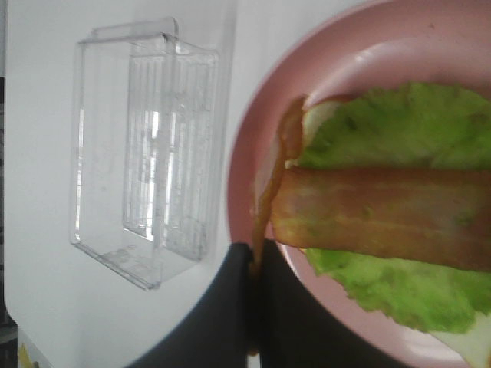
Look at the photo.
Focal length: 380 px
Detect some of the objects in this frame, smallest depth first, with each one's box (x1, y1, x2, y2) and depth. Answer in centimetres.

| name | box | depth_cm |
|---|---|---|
| white bread slice | [285, 100, 491, 368] | 16.8 |
| green lettuce leaf | [298, 83, 491, 334] | 17.0 |
| pink plate | [228, 0, 491, 368] | 20.0 |
| clear plastic container | [71, 18, 224, 289] | 35.9 |

